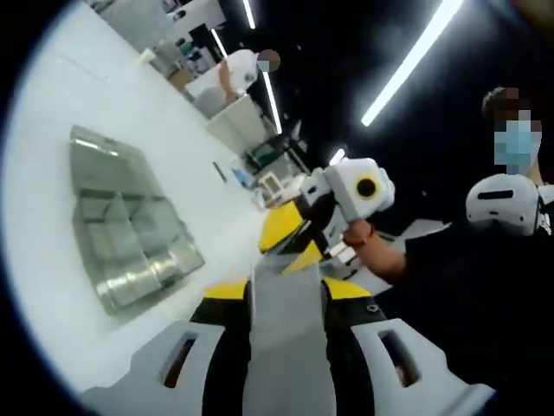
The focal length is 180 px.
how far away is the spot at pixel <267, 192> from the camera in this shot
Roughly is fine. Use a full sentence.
In this image, the depth of the spot at pixel <267, 192> is roughly 139 cm.
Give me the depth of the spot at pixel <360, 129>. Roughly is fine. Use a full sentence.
Relative to the camera, the spot at pixel <360, 129> sits at a depth of 328 cm.
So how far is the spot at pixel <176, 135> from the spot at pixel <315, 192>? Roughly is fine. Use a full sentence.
The straight-line distance between the spot at pixel <176, 135> and the spot at pixel <315, 192> is 58 cm.
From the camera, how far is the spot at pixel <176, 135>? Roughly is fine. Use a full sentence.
Seen from the camera, the spot at pixel <176, 135> lies at a depth of 54 cm.
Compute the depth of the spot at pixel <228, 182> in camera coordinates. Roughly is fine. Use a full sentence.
The spot at pixel <228, 182> appears at a camera distance of 84 cm.
